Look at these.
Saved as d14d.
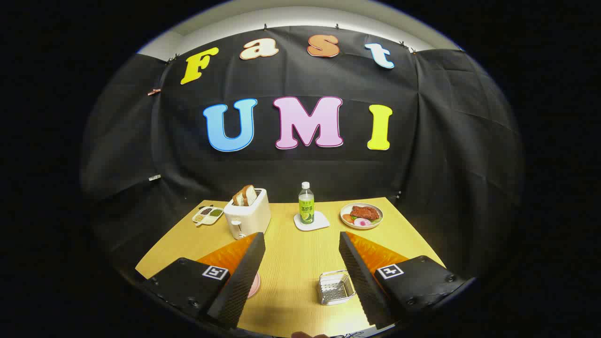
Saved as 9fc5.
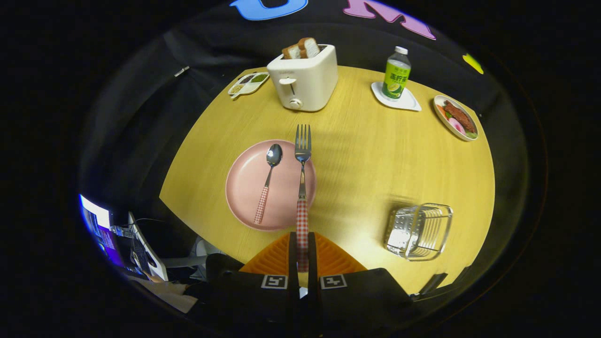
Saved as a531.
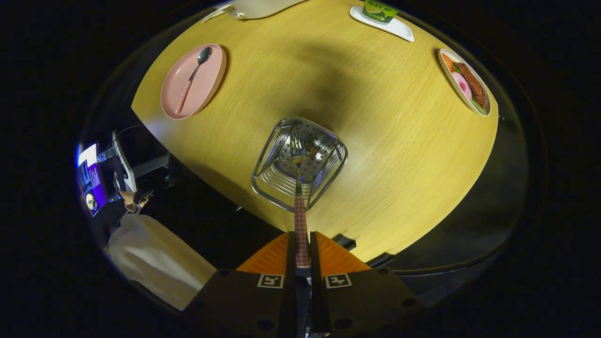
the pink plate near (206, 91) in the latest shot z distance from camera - 21 cm.
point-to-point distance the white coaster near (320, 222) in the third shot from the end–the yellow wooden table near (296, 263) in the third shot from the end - 25 cm.
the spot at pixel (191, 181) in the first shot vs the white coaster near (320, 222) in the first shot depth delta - 25 cm.
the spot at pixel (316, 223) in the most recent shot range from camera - 29 cm.
